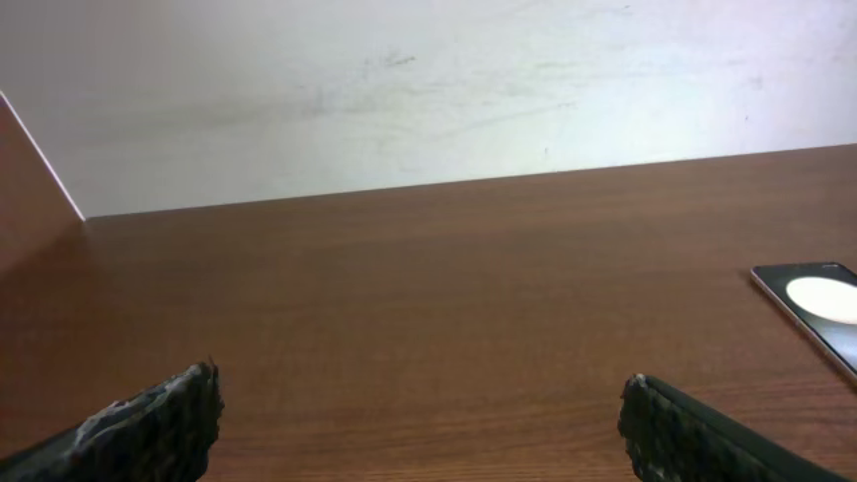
The straight-line distance between the gripper tips and the phone is 398 mm.
